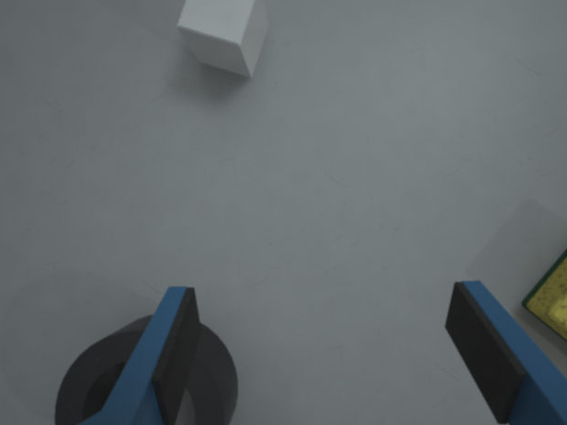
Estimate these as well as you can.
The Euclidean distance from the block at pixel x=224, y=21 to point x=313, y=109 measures 3.5 inches.
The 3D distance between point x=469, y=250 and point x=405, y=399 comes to 4.8 inches.
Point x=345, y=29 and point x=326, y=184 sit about 4.8 inches from each other.
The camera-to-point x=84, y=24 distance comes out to 11.8 inches.
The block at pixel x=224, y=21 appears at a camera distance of 9.4 inches.
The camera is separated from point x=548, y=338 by 10.6 inches.
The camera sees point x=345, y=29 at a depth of 11.3 inches.
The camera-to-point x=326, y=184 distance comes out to 11.2 inches.
